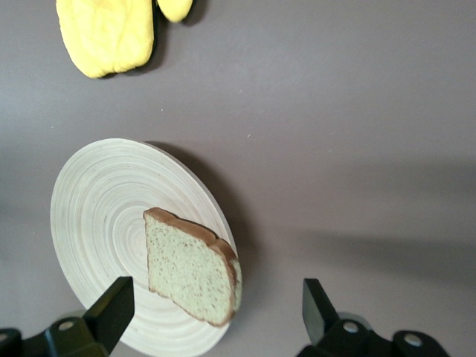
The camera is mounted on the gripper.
Query: Please check if the fingers are aligned to the bread near (x=192, y=264) within 5 cm. Write 1 for yes and 0 for no.
Result: 0
Query: How far ahead along the tool axis is the plate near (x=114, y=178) from the TCP? Give it in centimeters. Round it. Digits only.
Result: 21
Query: Identify whether the plate is left or right of the gripper in the image.
Result: left
Query: remaining end effector advance to the bread near (x=192, y=264)? Give it in centimeters. Round it. Digits only.
Result: 15
